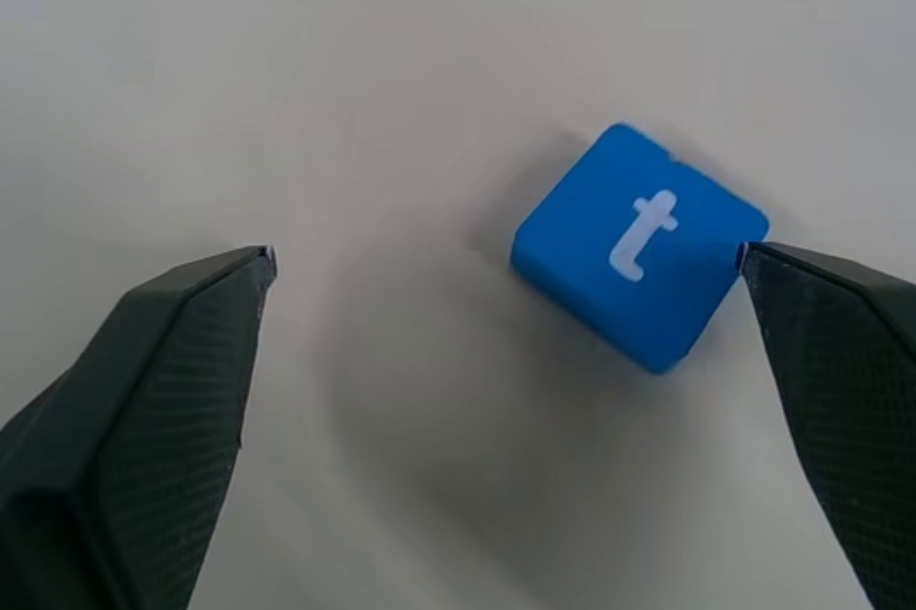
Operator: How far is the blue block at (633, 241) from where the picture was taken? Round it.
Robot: Roughly 11 centimeters
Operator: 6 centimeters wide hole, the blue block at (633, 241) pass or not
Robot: Yes
